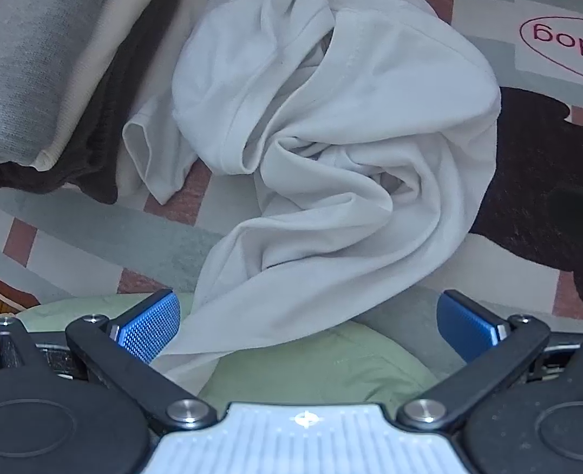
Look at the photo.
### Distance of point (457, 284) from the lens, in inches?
12.3 inches

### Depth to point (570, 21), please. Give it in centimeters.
31.8 centimeters

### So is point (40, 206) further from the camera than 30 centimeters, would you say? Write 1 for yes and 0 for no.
1

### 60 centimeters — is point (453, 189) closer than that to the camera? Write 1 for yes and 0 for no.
1

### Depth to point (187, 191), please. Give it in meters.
0.408 meters

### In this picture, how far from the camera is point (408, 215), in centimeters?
29.9 centimeters

